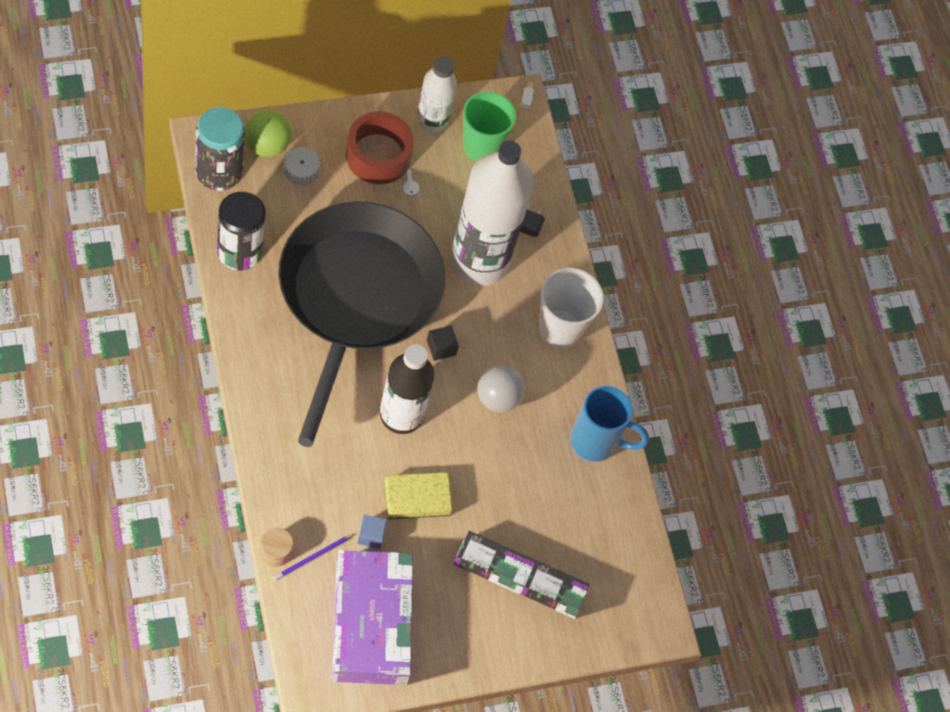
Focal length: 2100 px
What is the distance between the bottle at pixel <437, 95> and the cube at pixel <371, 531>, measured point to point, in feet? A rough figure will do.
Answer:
Around 2 feet, point to point.
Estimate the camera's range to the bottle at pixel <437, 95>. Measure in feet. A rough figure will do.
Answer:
Approximately 10 feet.
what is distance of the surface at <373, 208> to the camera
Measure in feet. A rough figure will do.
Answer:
Close to 10 feet.
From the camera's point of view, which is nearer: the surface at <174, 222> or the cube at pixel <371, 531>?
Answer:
It's the cube at pixel <371, 531>.
